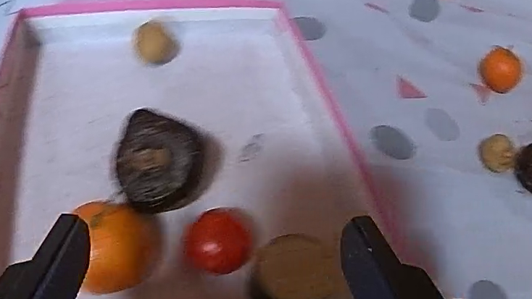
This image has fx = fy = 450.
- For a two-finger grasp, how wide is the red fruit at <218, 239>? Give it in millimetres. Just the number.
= 31
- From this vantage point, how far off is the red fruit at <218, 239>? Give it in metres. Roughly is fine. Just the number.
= 0.18
